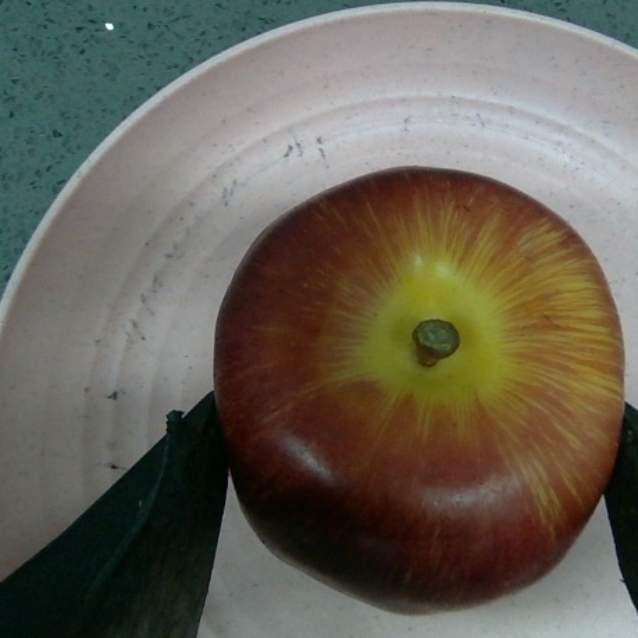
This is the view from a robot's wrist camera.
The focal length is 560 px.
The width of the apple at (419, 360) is 63 mm.
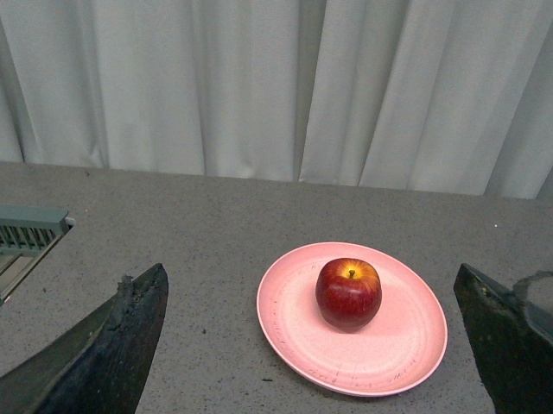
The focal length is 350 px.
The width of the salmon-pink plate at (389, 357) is 222 mm.
